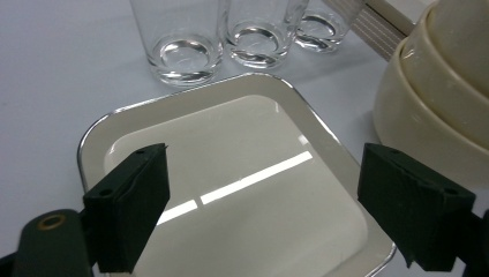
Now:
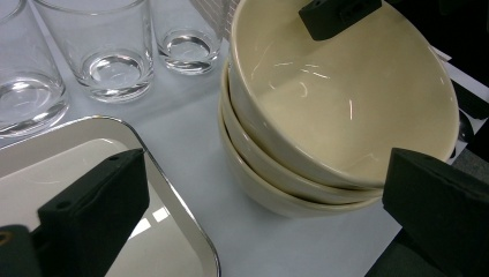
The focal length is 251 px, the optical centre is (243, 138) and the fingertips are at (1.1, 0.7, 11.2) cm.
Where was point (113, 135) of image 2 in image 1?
[268, 92]
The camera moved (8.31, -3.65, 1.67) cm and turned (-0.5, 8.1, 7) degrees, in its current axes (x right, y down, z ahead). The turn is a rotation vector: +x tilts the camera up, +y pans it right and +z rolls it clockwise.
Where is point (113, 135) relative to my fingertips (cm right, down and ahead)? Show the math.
Match in image 1: (268, 92)
Lens distortion: small
With the camera's turn undone = (268, 92) rotated by (0.5, -8.1, -7) degrees = (227, 89)
Parallax in x = 227 − 113 = 114 px
Pixels from centre = 227 − 243 = -16 px
Depth = (focal length × move right − pixels from centre × move ahead) ÷ parallax = (251 × 8.31 − (-16) × 1.67) ÷ 114 = (2085.81 − (-26.72)) ÷ 114 = 2112.53 ÷ 114 = 18.5 cm
Right of the camera = (x − centre x) × depth ÷ focal length = (113 − 243) × 18.5 ÷ 251 = -9.6 cm
Down from the camera = (y − centre y) × depth ÷ focal length = (135 − 138) × 18.5 ÷ 251 = -0.2 cm
From the fingertips = (right, down, depth) − fingertips = (-9.6, -0.2, 18.5) − (1.1, 0.7, 11.2) = (-10.7, -0.9, 7.3) cm
Would the fingertips close on that exact spot? no
